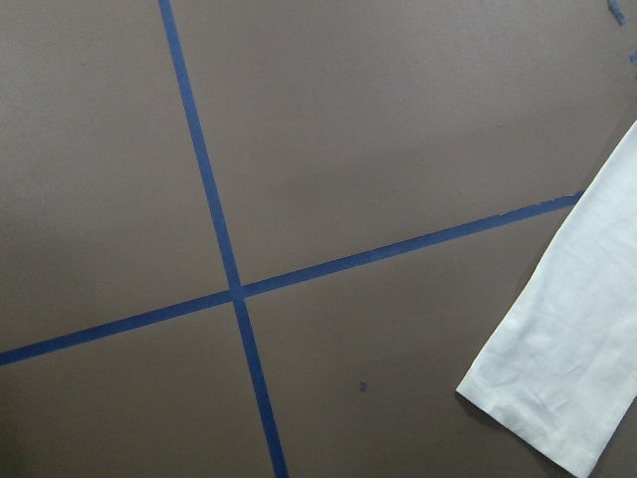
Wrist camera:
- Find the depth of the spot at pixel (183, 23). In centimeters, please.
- approx. 41.6cm
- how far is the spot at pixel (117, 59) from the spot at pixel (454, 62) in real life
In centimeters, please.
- approx. 30.0cm
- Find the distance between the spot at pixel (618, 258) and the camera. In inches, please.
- approx. 15.4in
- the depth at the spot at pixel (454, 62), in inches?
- approx. 16.4in
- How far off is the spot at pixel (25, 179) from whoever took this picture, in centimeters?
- approx. 39.0cm
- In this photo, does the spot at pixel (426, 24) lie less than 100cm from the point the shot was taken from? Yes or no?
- yes
